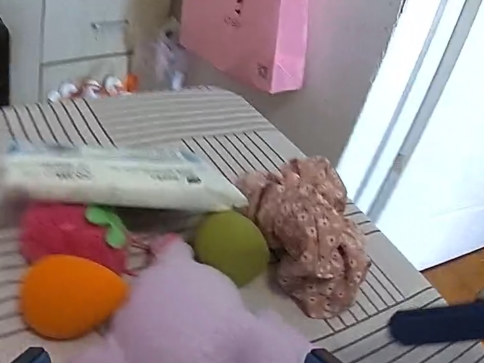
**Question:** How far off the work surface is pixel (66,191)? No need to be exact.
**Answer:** Its height is 4cm.

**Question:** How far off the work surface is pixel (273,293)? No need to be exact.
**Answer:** It's 0cm up.

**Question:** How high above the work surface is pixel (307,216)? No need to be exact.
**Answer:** It's 5cm up.

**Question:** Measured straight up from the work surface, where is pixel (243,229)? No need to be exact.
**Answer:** Its height is 4cm.

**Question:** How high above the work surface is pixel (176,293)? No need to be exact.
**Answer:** Its height is 4cm.

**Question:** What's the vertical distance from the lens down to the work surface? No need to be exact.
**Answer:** The camera is at 21cm.

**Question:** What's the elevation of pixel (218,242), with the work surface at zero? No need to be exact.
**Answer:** Its height is 3cm.

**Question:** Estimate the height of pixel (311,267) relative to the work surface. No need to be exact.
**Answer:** It's 3cm up.

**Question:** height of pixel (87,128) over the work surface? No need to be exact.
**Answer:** Its height is 0cm.

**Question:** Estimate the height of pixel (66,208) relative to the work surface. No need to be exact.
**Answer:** Its height is 4cm.

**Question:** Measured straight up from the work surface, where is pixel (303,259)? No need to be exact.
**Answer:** It's 3cm up.

